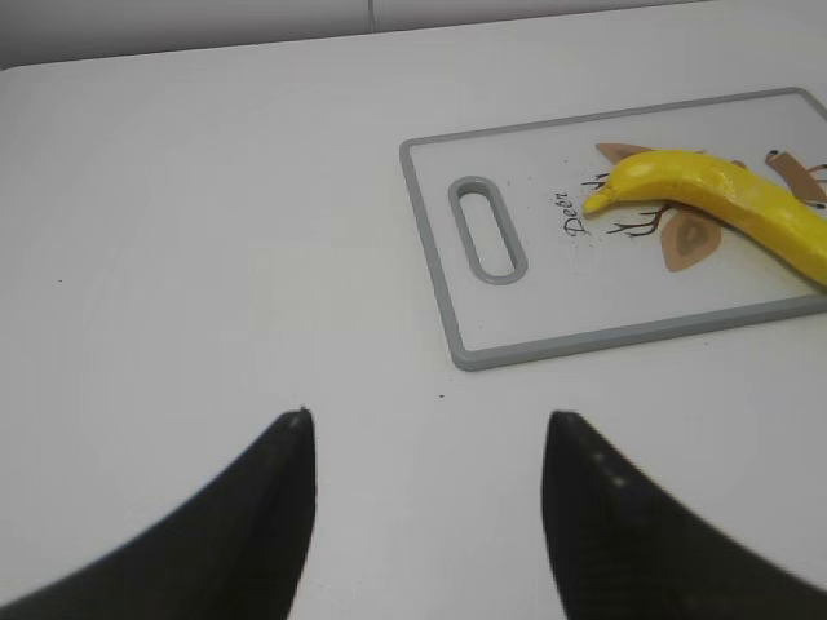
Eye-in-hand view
Robot self-check: advance 20 cm in gripper direction; still short of the cutting board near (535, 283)? (Y/N)
Y.

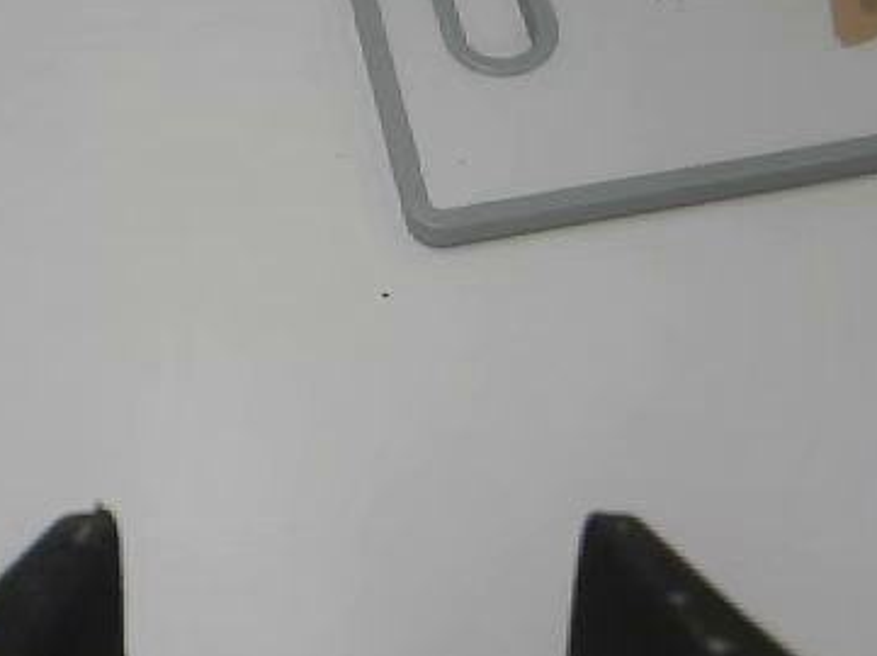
Robot self-check: advance 20 cm in gripper direction; still short of the cutting board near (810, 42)? (Y/N)
Y.

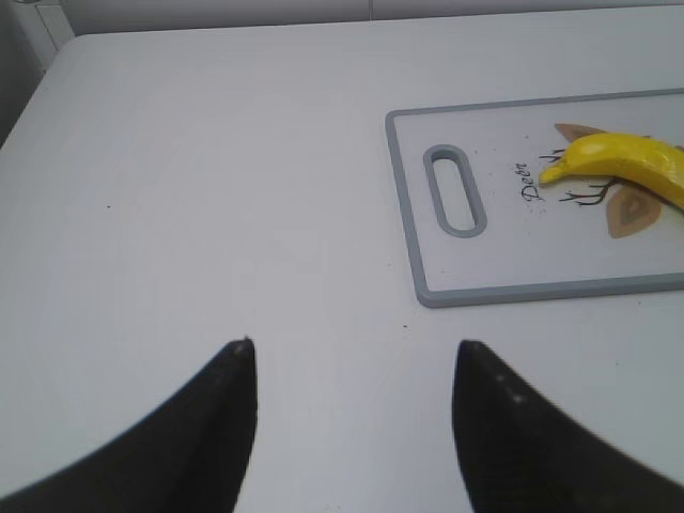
Robot self-check: advance 60 cm in gripper direction; still short of the cutting board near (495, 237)? (Y/N)
N.

